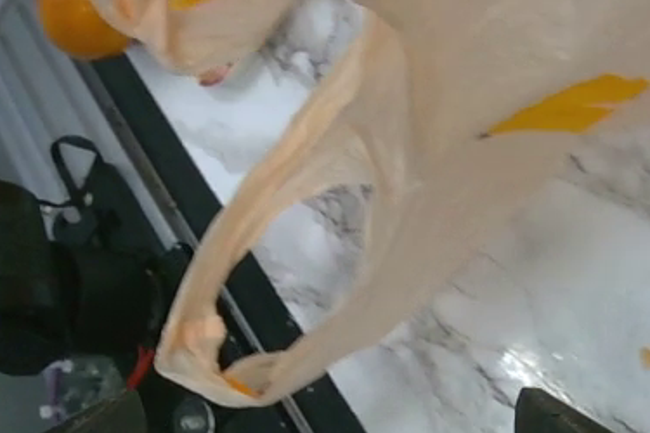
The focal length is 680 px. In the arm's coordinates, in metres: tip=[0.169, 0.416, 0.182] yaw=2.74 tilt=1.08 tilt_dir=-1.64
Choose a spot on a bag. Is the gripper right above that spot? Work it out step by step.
Bag: pixel (531, 25)
Where the gripper would land: (548, 400)
Gap right in the picture ≈ 0.041 m (measured parallel to the ground, though from here the point appears left of the landing spot)
Gap up in the picture ≈ 0.089 m
Picture right, in the arm's axes = (cos(yaw), sin(yaw)) = (cos(2.74), sin(2.74)) = (-0.920, 0.391)
Picture up, in the arm's axes = (-sin(yaw), cos(yaw)) = (-0.391, -0.920)
Move = gap right · picture right + gap up · picture up = 0.041 · (-0.920, 0.391) + 0.089 · (-0.391, -0.920) = (-0.073, -0.066) m
New position = tip + move = (0.169, 0.416) + (-0.073, -0.066) = (0.096, 0.350) m
Length of the move = √((-0.073)² + (-0.066)²) = 0.098 m
Lined up (within 0.02 m)? 0.098 ≥ 0.02, so no
